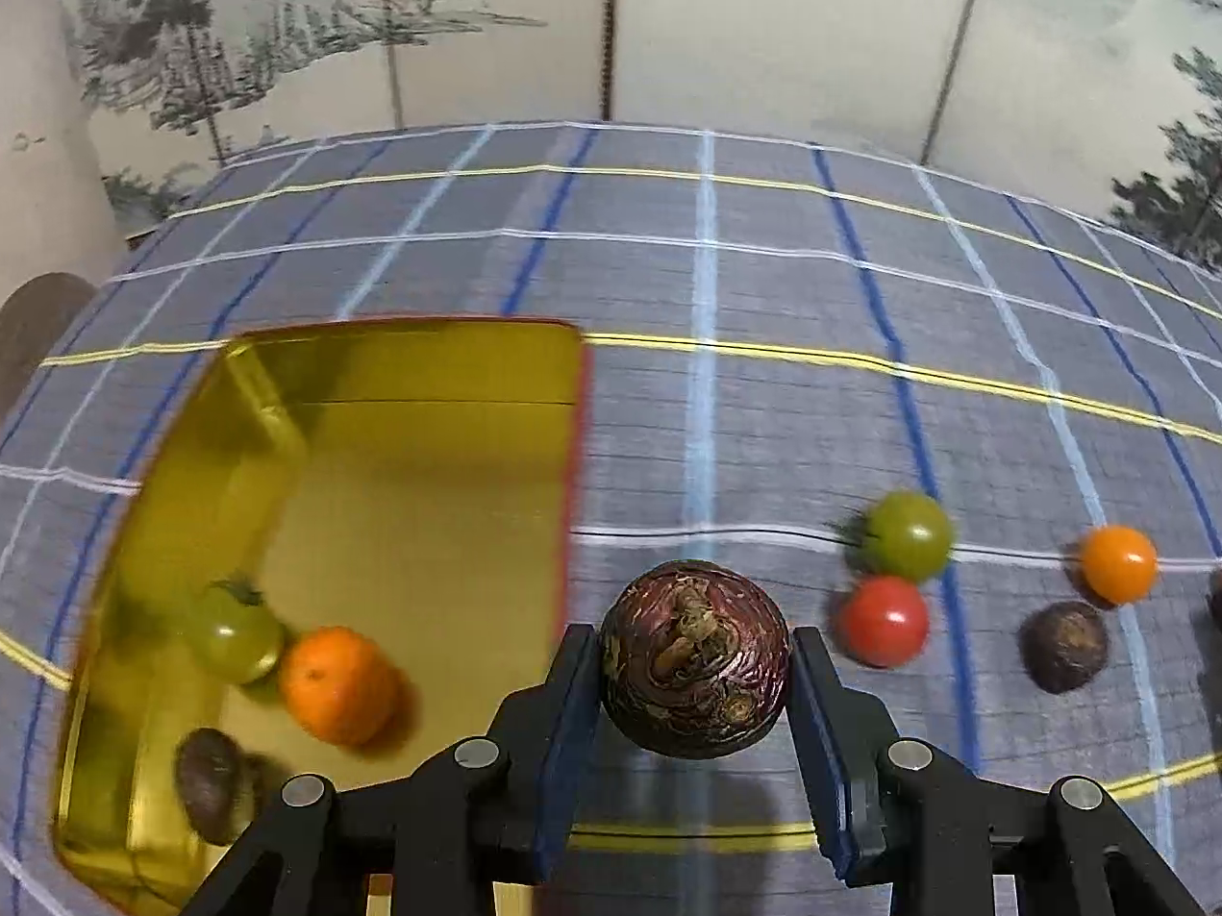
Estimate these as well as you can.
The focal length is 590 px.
| deeper object, the dark wrinkled passion fruit vs the gold tin | The gold tin |
| the dark wrinkled passion fruit width across | 35mm |
| distance from camera to the green tomato | 150mm |
